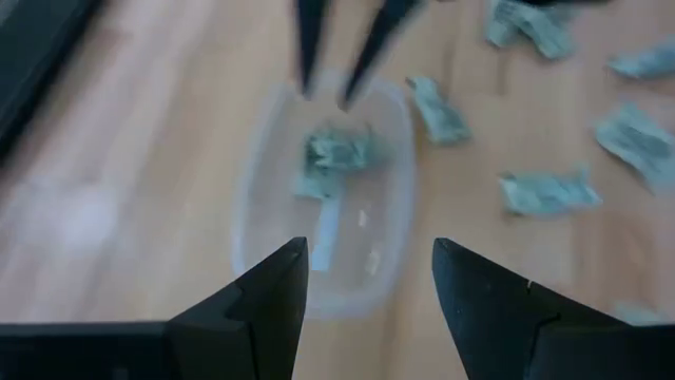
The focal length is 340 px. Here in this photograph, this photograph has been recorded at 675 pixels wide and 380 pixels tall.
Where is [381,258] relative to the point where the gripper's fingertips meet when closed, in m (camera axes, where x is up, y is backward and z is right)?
(-0.022, -0.108, 0.016)

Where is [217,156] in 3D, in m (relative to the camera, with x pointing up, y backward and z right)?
(0.028, -0.266, -0.096)

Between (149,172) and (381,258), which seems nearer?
(381,258)

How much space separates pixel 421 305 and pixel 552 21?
0.745 ft

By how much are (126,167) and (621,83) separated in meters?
0.38

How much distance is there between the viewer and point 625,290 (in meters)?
0.19

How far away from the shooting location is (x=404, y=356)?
19.6 centimetres

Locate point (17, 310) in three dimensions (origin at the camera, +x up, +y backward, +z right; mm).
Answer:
(-86, -246, -235)

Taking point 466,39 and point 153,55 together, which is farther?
point 153,55

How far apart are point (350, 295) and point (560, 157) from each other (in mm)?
163

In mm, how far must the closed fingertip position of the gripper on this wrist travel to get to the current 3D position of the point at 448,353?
121

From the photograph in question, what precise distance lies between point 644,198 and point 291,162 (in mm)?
228

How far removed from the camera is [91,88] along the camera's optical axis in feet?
1.04

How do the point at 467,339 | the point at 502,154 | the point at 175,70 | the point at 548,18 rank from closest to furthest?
the point at 467,339
the point at 502,154
the point at 548,18
the point at 175,70

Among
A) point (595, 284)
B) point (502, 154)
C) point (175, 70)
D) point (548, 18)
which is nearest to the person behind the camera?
point (595, 284)

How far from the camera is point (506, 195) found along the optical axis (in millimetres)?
217

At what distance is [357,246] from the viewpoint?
0.22m

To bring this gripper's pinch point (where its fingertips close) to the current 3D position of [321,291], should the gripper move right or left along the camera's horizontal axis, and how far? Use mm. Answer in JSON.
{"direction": "left", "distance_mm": 22}

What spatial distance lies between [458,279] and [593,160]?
7.54 inches

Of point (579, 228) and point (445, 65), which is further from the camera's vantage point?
point (445, 65)

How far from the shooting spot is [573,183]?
0.673 ft

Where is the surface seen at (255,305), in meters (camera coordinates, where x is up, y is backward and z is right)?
(-0.021, -0.064, -0.016)

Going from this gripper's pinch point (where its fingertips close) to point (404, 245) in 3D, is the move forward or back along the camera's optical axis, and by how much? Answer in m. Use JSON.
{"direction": "forward", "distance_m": 0.109}

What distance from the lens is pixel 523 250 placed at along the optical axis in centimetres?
20.6

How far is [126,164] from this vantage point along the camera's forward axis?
27.8 centimetres

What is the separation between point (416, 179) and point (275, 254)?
0.16 metres

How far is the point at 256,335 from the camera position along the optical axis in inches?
2.37
